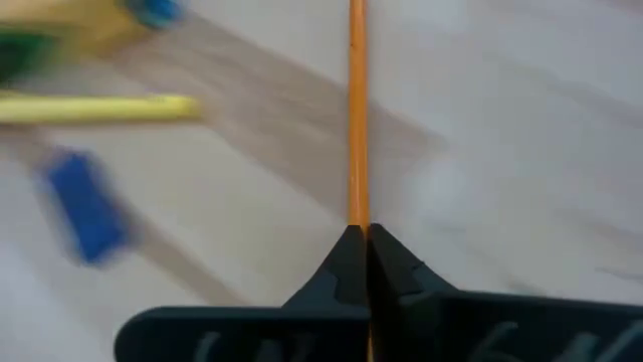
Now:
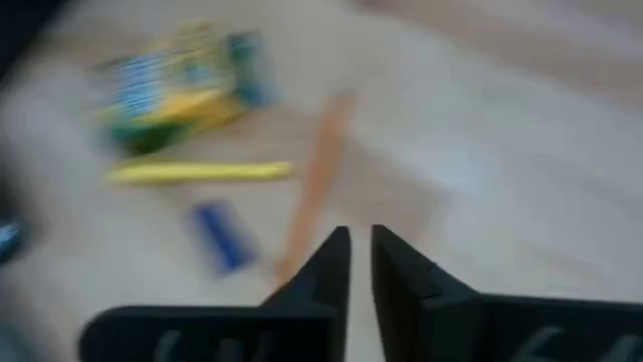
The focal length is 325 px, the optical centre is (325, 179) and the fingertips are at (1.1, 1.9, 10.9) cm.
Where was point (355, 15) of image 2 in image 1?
out of view
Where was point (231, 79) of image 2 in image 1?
out of view
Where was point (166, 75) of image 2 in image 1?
out of view
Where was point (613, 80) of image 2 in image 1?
out of view
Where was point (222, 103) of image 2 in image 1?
[101, 4]
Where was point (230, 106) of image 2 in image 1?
[115, 13]
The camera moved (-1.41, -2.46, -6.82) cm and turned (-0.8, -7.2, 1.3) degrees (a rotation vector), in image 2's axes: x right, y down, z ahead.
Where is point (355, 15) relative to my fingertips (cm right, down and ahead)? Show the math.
In image 1: out of view, so can't triangulate
Depth ≈ 23.3 cm
Right of the camera = (x − centre x) × depth ÷ focal length = (355 − 325) × 23.3 ÷ 325 = 2.2 cm
Down from the camera = (y − centre y) × depth ÷ focal length = (15 − 179) × 23.3 ÷ 325 = -11.8 cm
From the fingertips = (right, down, depth) − fingertips = (2.2, -11.8, 23.3) − (1.1, 1.9, 10.9) = (1.1, -13.7, 12.4) cm
If I closed now, would that point be between the fingertips? no
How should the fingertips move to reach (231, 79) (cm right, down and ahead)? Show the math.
In image 1: out of view, so can't triangulate
Depth ≈ 22.9 cm
Right of the camera = (x − centre x) × depth ÷ focal length = (231 − 325) × 22.9 ÷ 325 = -6.6 cm
Down from the camera = (y − centre y) × depth ÷ focal length = (79 − 179) × 22.9 ÷ 325 = -7.0 cm
From the fingertips = (right, down, depth) − fingertips = (-6.6, -7.0, 22.9) − (1.1, 1.9, 10.9) = (-7.7, -8.9, 12.0) cm
If I closed now, would that point be between the fingertips? no
